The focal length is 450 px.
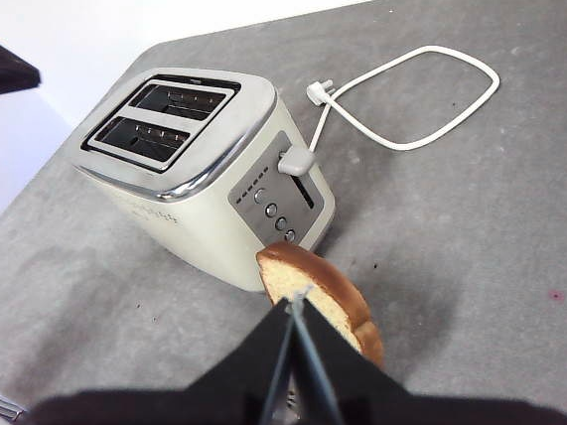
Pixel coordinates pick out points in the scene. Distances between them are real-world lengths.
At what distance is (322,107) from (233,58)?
1.005 feet

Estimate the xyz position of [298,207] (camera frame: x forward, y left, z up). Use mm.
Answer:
(432, -14, 5)

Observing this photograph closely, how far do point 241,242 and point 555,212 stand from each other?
28.7cm

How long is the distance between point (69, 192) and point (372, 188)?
1.920 ft

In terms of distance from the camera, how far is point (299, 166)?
1.257ft

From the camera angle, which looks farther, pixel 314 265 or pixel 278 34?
pixel 278 34

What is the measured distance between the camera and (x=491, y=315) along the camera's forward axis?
0.37m

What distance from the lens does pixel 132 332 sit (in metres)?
0.54

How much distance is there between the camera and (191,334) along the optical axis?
19.74 inches

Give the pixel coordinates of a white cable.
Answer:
(413, 90)

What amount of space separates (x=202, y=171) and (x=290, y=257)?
10.2 centimetres

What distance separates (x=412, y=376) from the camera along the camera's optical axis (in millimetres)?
368

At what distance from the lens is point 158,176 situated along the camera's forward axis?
37.7 cm

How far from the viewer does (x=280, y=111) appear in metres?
0.40

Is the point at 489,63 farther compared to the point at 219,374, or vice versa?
the point at 489,63

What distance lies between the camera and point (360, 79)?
652 millimetres

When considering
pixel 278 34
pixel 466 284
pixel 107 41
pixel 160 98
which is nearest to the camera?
pixel 466 284

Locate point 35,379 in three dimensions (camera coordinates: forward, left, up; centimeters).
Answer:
(56.6, 30.7, -20.8)
